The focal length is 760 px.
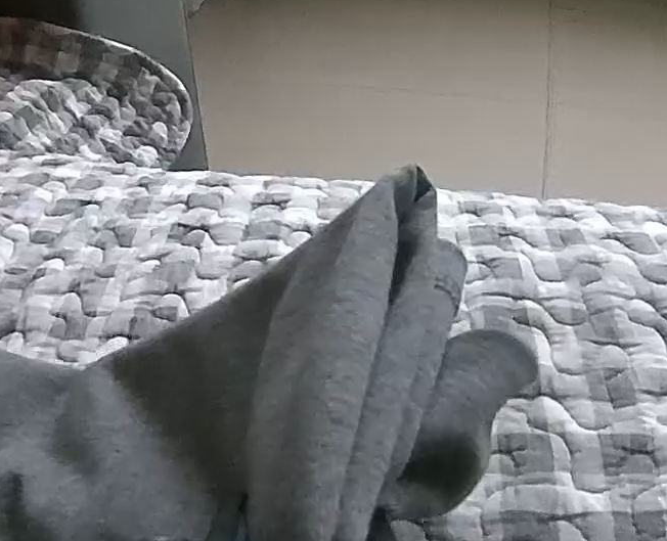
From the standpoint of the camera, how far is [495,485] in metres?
0.23

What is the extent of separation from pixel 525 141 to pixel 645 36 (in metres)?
0.66

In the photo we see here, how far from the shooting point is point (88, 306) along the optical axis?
1.029 feet

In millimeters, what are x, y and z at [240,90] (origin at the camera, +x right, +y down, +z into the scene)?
(-183, -364, 1495)

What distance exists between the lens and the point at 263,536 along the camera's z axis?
0.369 feet

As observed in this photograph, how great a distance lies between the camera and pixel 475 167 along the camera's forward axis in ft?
4.05

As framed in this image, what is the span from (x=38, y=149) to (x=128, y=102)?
10.8cm

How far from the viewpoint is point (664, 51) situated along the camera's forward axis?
5.251 feet

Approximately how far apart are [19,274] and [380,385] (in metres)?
0.25

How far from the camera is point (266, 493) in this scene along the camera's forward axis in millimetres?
118

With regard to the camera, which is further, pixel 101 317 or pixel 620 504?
pixel 101 317

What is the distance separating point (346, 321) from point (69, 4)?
1.740ft

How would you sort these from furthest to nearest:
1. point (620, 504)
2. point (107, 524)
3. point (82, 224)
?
point (82, 224), point (620, 504), point (107, 524)

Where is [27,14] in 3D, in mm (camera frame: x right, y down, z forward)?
(-254, -220, 579)

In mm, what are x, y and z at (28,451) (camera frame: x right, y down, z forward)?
(-79, 46, 182)

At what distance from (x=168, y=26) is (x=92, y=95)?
6.32 inches

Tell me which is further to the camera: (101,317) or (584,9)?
(584,9)

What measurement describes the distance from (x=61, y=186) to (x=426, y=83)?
1.17 m

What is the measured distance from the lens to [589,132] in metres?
1.31

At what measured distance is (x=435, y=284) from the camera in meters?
0.16

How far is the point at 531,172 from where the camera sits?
121.5cm

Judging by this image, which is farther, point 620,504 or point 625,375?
point 625,375

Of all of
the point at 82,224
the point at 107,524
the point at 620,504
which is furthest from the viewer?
the point at 82,224
